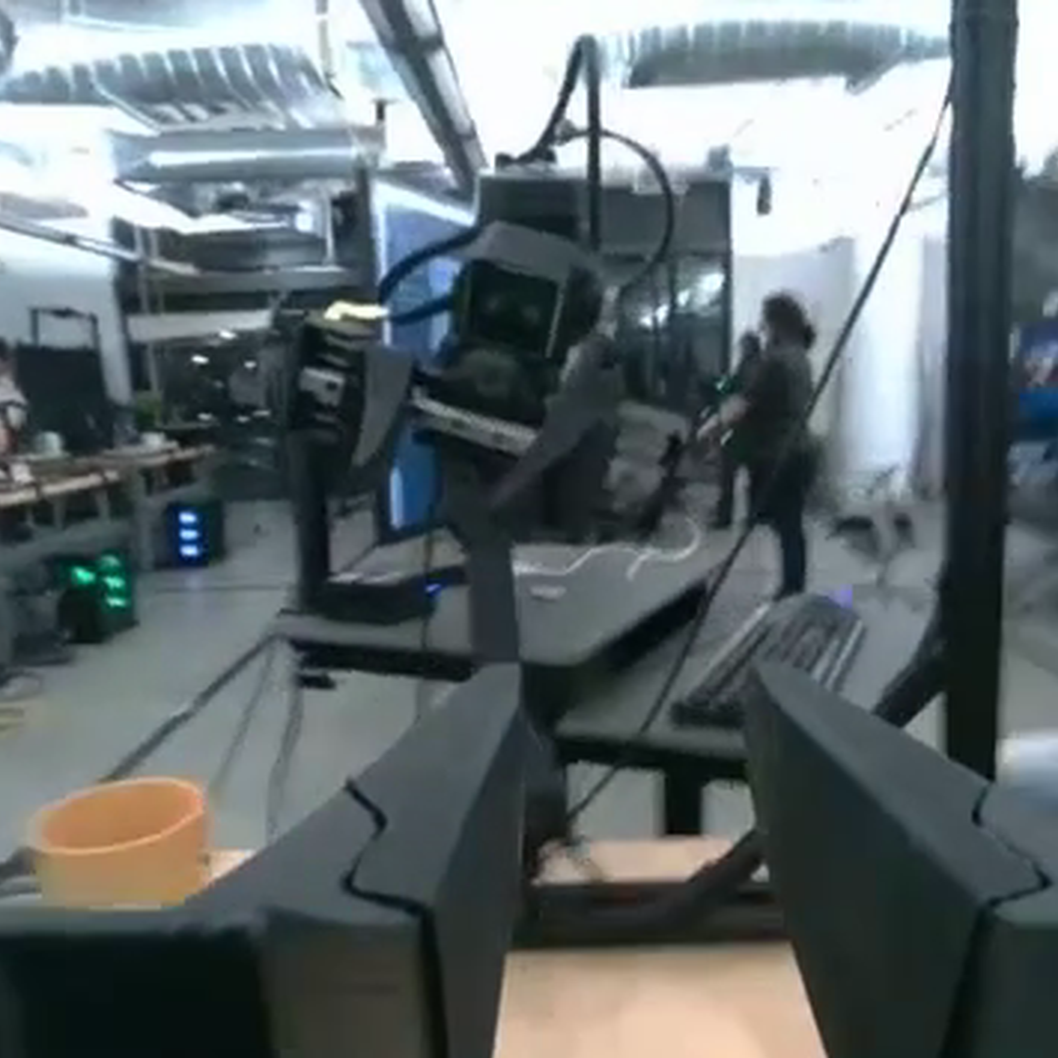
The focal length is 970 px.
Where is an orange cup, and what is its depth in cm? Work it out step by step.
Location: (114, 874)
Endpoints: (31, 843), (207, 843)
Apparent size = 207 - 31 = 176 px
True size ≈ 8.3 cm
Depth = focal length · true size / apparent size = 970 · 8.3 / 176 = 45.7 cm
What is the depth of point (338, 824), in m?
0.07
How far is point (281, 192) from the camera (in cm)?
524.8
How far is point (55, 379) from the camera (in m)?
4.82
